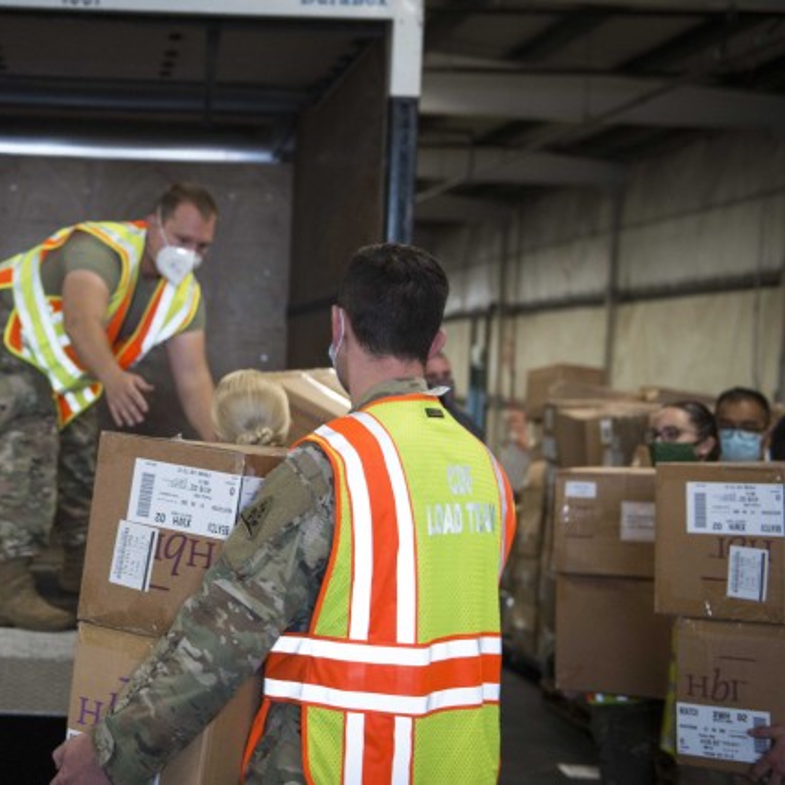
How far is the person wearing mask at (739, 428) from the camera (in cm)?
479.7
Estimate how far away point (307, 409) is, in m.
2.85
